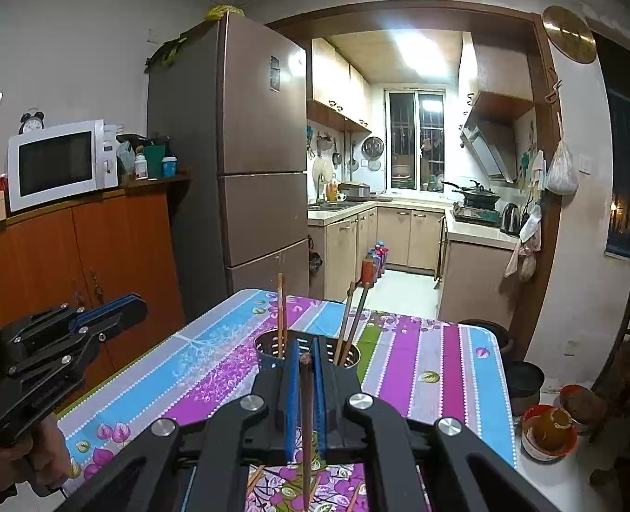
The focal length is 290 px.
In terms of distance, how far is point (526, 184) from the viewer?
4.853 ft

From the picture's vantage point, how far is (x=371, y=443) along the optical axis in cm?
6.1

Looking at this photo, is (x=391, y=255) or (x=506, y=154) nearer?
(x=506, y=154)

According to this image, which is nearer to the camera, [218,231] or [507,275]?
[218,231]

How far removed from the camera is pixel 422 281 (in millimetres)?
2964

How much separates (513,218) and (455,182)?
1.716 m

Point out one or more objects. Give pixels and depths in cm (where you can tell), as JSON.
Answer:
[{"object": "flowered tablecloth", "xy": [435, 357], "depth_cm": 55.1}, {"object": "dark chopstick", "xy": [306, 436]}, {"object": "perforated holder", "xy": [341, 350], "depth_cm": 38.9}]

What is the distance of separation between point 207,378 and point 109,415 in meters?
0.218

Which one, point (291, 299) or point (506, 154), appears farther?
point (506, 154)

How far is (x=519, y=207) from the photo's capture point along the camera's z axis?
1578mm

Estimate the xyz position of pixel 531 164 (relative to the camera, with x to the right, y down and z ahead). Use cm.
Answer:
(138.5, -61.9, 137.4)

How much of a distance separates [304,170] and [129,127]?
36.38 inches

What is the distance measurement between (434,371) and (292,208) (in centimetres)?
100.8

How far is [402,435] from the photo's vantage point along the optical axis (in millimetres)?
60

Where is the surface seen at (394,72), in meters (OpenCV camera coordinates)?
(0.899, -2.089, 2.661)

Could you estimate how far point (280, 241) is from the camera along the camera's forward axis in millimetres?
1285

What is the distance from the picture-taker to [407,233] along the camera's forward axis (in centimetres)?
305.6

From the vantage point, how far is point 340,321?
0.716 metres
